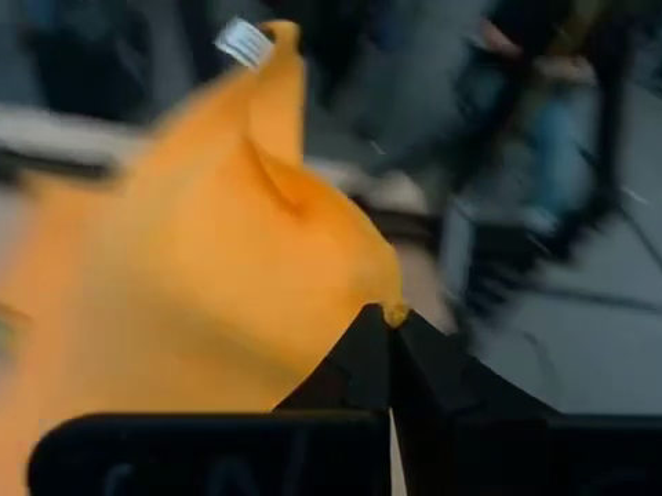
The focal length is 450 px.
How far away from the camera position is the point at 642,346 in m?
1.656

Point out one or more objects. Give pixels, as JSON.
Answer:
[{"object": "similar white tag", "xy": [242, 40]}]

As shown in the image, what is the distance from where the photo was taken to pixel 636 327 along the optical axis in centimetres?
172.8

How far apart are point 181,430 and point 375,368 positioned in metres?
0.041

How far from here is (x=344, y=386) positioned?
0.065 m

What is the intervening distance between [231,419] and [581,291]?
2.075 m

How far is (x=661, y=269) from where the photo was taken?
201.7 cm

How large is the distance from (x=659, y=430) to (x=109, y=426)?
4.4 cm

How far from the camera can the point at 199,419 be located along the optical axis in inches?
1.41

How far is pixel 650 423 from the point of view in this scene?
0.034 meters

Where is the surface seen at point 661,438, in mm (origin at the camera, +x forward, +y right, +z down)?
(34, 27, 15)

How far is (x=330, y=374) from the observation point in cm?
7.0

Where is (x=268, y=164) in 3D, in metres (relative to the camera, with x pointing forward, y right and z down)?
(0.182, -0.025, -0.034)

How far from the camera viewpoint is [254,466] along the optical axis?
0.119 feet
